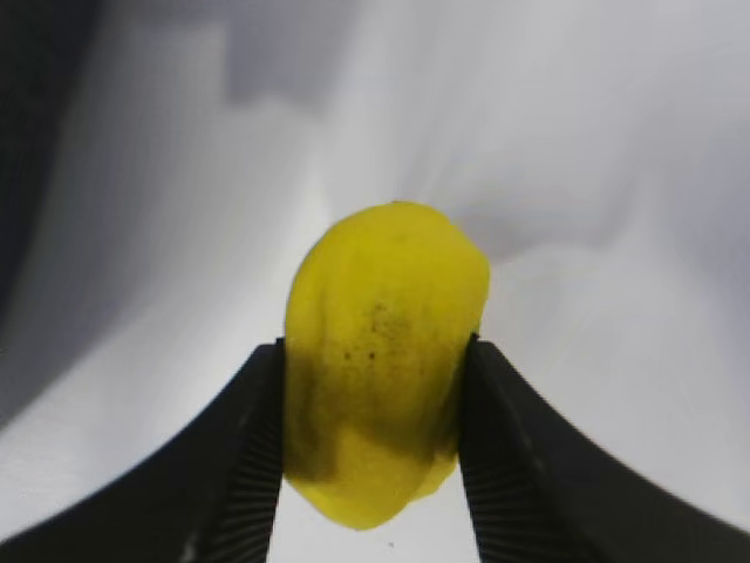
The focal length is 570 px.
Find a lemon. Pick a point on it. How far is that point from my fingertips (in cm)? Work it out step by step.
Where the fingertips would meet: at (372, 380), depth: about 12.1 cm
Lemon: at (389, 293), depth: about 11.1 cm
Forward = object depth - fingertip depth = 11.1 - 12.1 = -1.0 cm
Right of the fingertips: about 0.3 cm
Down from the fingertips: about -1.9 cm
Distance = sqrt(forward^2 + right^2 + down^2) = sqrt((-1.0)^2 + 0.3^2 + (-1.9)^2) = 2.2 cm
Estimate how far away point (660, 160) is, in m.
0.171
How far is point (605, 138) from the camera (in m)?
0.174
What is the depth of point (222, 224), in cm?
19.9
